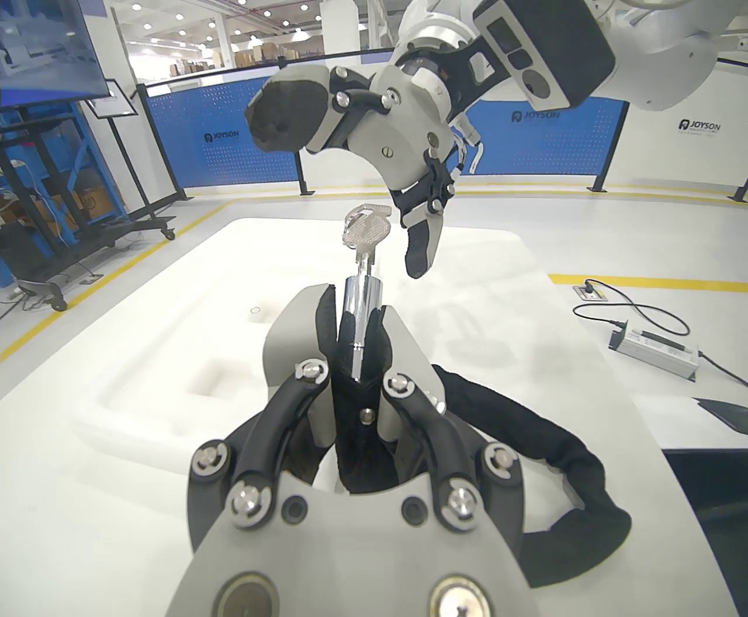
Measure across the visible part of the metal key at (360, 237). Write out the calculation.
Actual span ≈ 1.9 cm
Edges: (343, 235), (381, 240)
Span in the image = √((381 − 343)² + (240 − 235)²) = 38 px
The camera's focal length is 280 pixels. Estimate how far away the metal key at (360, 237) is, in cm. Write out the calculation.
Distance = focal length × actual span / span in the image = 280 × 1.9 / 38 = 14.0 cm
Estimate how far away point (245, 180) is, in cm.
313.8
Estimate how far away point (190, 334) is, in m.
0.270
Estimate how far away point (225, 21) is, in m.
3.170
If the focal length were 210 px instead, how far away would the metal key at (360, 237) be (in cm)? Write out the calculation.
Distance = focal length × actual span / span in the image = 210 × 1.9 / 38 = 10.5 cm
